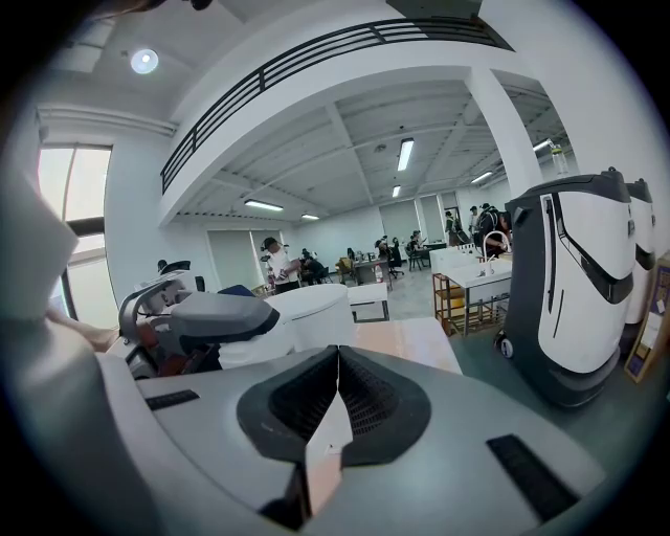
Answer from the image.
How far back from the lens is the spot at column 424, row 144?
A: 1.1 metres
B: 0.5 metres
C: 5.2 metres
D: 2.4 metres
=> D
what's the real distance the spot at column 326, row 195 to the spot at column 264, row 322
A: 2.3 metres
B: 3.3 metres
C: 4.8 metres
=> C
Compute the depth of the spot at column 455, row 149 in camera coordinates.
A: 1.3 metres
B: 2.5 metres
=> B
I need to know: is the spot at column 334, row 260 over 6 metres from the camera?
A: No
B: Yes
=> A
